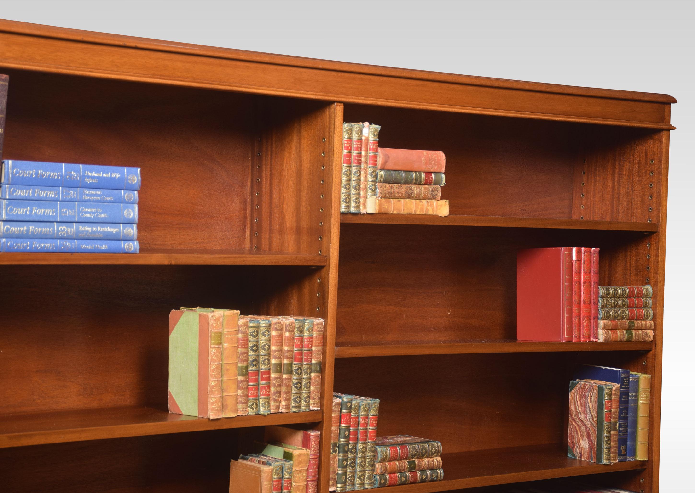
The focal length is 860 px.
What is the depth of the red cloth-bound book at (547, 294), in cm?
293.8
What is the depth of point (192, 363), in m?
2.305
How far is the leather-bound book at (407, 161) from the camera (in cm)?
258.8
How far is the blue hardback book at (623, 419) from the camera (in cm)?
295.1
